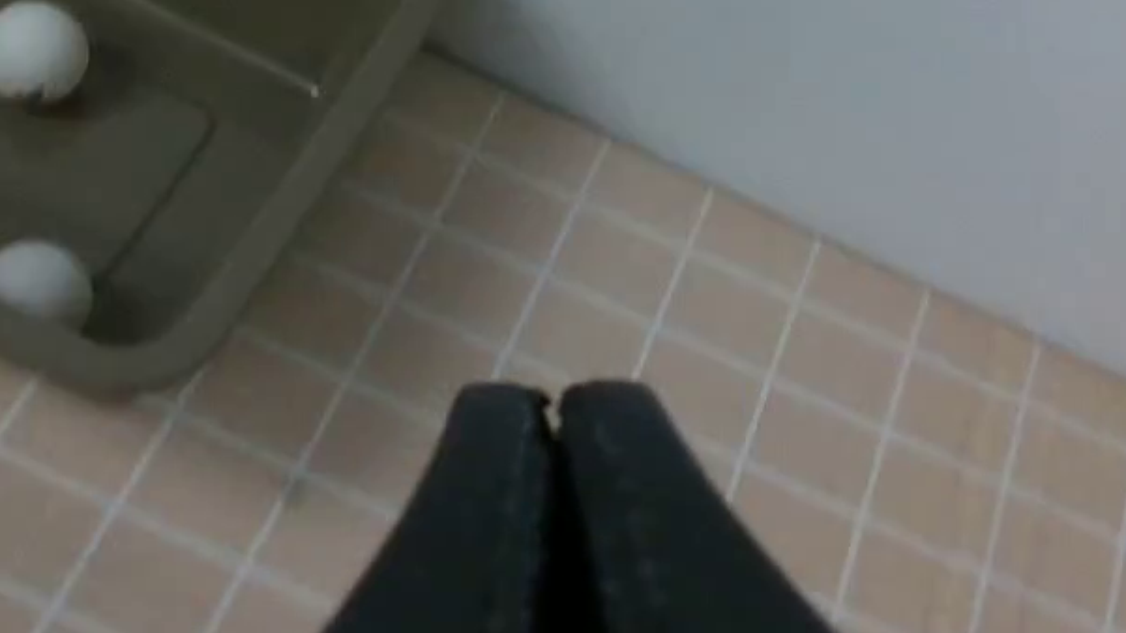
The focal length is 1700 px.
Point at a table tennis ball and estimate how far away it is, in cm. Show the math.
Pixel: (32, 40)
Edge pixels: (33, 0), (33, 102)
Apparent size = 102 - 0 = 102 px
Actual size ≈ 3.8 cm
Depth = focal length · actual size / apparent size = 1700 · 3.8 / 102 = 63.3 cm
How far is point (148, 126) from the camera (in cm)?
65.8
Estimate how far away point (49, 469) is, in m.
0.571
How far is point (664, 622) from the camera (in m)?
0.083
